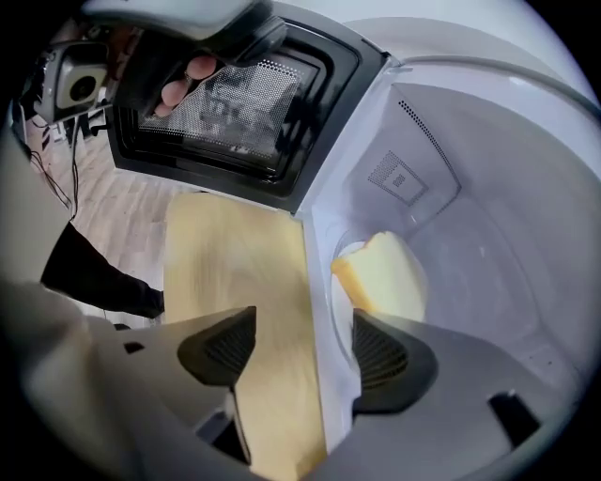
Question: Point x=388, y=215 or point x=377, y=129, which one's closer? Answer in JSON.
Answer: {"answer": "point x=377, y=129"}

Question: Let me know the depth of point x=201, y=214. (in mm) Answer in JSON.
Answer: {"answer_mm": 171}

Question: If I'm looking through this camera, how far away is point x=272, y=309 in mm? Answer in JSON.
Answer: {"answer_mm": 146}

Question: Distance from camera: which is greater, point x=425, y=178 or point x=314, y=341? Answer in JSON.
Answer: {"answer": "point x=425, y=178"}

